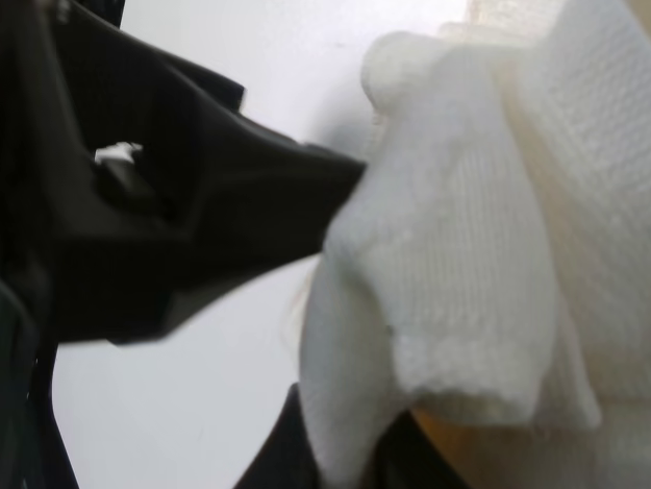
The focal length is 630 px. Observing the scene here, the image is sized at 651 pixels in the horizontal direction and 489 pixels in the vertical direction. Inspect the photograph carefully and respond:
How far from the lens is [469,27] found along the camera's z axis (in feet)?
0.514

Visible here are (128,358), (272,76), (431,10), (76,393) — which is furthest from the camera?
(76,393)

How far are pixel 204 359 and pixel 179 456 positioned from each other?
4.9cm

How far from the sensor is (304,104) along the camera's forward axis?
0.213 metres

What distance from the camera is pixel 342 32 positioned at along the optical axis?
0.198 meters

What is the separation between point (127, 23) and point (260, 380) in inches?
9.63

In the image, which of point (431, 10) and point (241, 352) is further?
point (241, 352)

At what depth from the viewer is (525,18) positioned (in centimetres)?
14.4

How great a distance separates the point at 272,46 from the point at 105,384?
22.7 cm

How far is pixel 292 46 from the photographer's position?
22.2cm

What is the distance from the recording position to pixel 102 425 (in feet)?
1.183

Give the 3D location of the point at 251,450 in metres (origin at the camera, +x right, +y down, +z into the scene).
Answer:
(-0.027, 0.075, 0.228)

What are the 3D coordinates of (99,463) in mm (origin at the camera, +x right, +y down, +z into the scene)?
(-130, 125, 362)

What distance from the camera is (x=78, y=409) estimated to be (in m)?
0.400

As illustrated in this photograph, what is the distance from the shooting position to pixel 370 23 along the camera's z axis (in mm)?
187

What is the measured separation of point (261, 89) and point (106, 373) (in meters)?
0.208

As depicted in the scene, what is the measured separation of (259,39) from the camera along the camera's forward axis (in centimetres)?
24.1

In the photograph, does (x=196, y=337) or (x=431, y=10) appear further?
(x=196, y=337)

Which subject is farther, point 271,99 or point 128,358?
point 128,358

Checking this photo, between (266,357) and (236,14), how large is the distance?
0.456 ft

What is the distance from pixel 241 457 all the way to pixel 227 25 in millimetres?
173

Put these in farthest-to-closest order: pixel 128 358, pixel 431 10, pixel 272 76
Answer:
pixel 128 358 → pixel 272 76 → pixel 431 10

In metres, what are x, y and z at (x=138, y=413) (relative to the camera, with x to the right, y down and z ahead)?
(-0.095, 0.085, 0.319)
